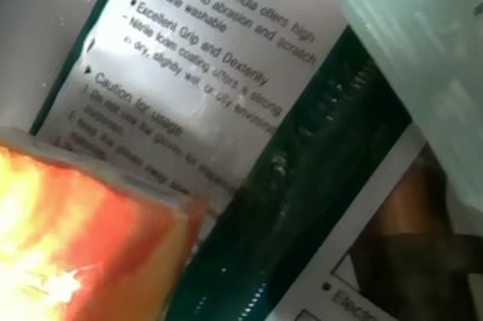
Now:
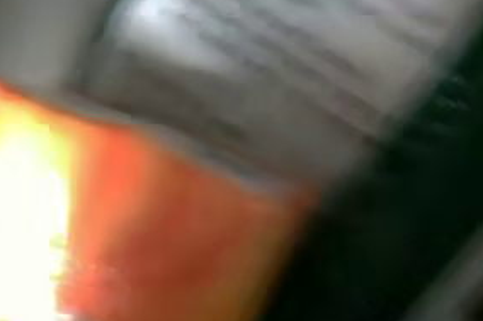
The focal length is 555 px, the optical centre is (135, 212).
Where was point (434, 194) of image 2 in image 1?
[322, 169]
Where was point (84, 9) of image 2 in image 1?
[59, 36]
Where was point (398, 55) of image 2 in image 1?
[292, 66]
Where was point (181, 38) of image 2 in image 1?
[134, 57]
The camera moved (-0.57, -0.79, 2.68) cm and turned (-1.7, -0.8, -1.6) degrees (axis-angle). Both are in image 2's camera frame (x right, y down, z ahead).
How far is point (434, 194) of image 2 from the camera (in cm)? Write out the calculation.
Same point in image 1: (322, 169)
Lens distortion: small
With the camera's turn undone = (322, 169) rotated by (1.7, 0.8, 1.6) degrees = (333, 158)
Disparity in x = 333 - 434 = -101 px
Pixels from centre = 333 - 135 = 198 px
Depth = (focal length × move right - pixels from centre × move ahead) / disparity = (555 × (-0.57) - 198 × 2.68) / (-101) = (-316.35 - 530.64) / (-101) = -846.99 / (-101) = 8.4 cm
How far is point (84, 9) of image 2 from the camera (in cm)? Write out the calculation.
Same point in image 1: (59, 36)
Lens distortion: small
With the camera's turn undone = (59, 36) rotated by (1.7, 0.8, 1.6) degrees = (71, 16)
Disparity in x = 71 - 84 = -13 px
Pixels from centre = 71 - 135 = -64 px
Depth = (focal length × move right - pixels from centre × move ahead) / disparity = (555 × (-0.57) - (-64) × 2.68) / (-13) = (-316.35 - (-171.52)) / (-13) = -144.83 / (-13) = 11.1 cm
